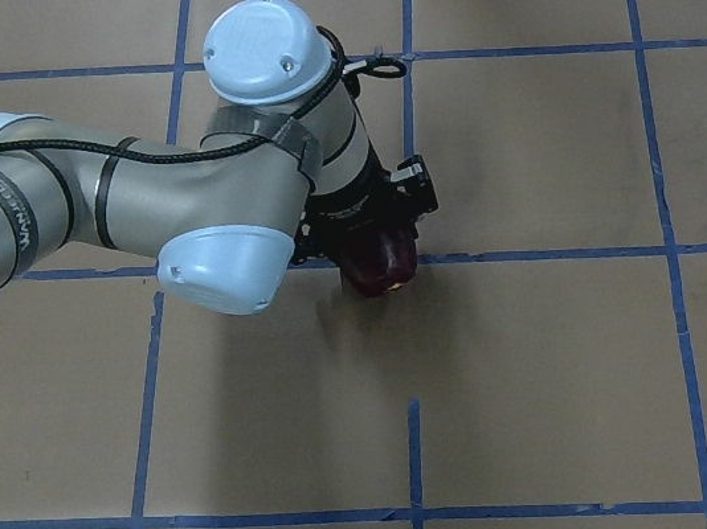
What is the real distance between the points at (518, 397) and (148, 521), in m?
0.340
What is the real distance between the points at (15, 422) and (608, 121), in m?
0.639
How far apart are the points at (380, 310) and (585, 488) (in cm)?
24.3
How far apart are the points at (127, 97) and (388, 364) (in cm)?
41.4
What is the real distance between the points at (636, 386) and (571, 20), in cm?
40.8
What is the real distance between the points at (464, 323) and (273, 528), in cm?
24.9
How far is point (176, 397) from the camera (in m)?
0.839
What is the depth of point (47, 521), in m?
0.800
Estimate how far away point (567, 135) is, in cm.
93.4
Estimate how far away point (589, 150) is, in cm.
92.3
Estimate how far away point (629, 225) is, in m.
0.886
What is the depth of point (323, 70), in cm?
59.0
